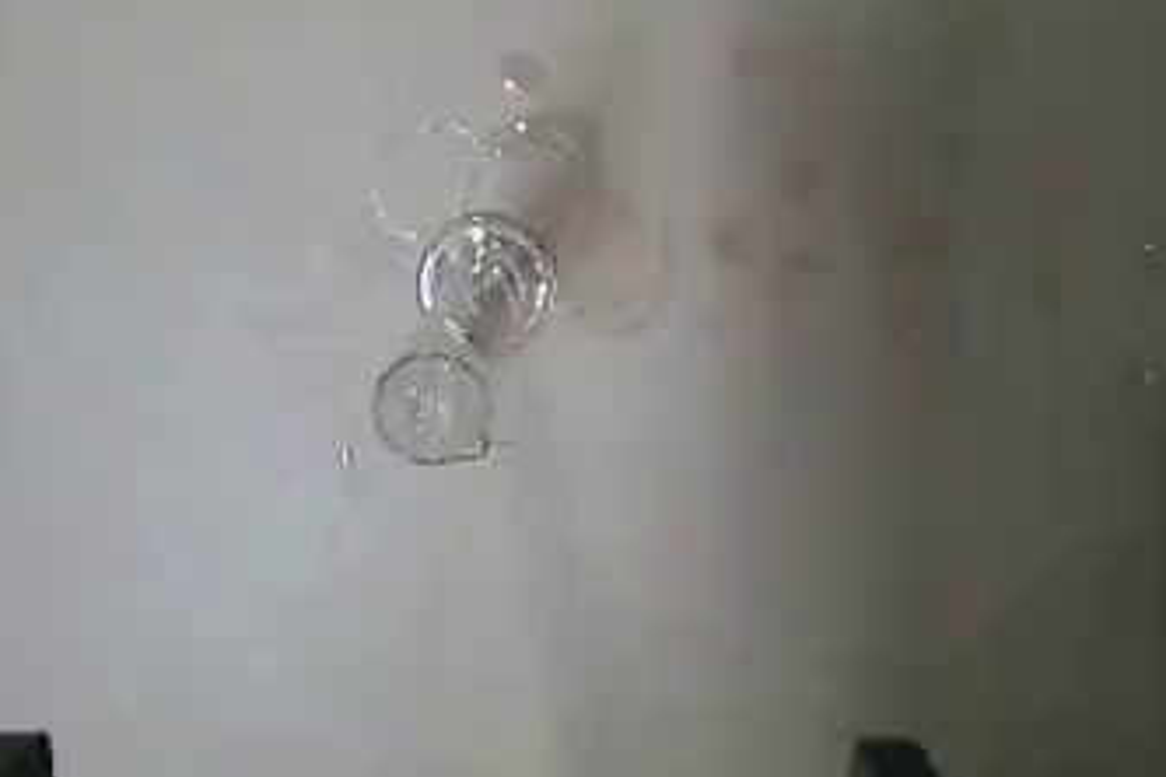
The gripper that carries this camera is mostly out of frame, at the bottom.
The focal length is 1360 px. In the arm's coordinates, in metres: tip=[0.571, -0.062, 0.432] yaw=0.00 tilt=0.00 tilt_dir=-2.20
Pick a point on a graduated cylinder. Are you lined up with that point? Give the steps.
Graduated cylinder: pixel (463, 285)
Where the gripper would land: (535, 305)
Offset right in the image ~ -0.031 m
Offset up in the image ~ 0.009 m
Image right, in the arm's axes = (cos(yaw), sin(yaw)) = (cos(0.00), sin(0.00)) = (1.000, 0.000)
Image up, in the arm's axes = (-sin(yaw), cos(yaw)) = (0.000, 1.000)
Move = offset right * image right + offset up * image up = -0.031 * (1.000, 0.000) + 0.009 * (0.000, 1.000) = (-0.031, 0.009) m
Goal = tip + move = (0.571, -0.062) + (-0.031, 0.009) = (0.540, -0.053) m
Distance to move = sqrt((-0.031)**2 + 0.009**2) = 0.032 m
Lined up (within 0.02 m)? 0.032 >= 0.02, so no
